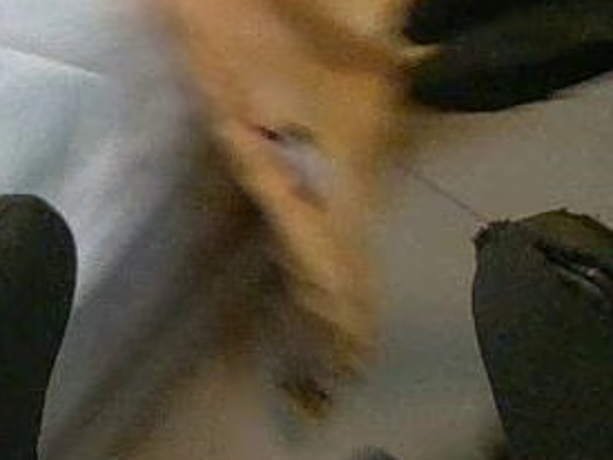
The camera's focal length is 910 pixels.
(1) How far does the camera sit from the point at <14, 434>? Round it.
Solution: Estimated at 3 inches.
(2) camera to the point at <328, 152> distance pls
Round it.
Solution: About 16 inches from the camera.
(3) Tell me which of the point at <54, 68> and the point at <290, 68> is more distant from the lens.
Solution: Probably the point at <290, 68>.
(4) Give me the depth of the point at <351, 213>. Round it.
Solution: Depth: 17 inches.
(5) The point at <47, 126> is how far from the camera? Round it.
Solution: I'd say 12 inches.
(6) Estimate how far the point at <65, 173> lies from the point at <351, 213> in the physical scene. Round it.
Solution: It comes to 6 inches.
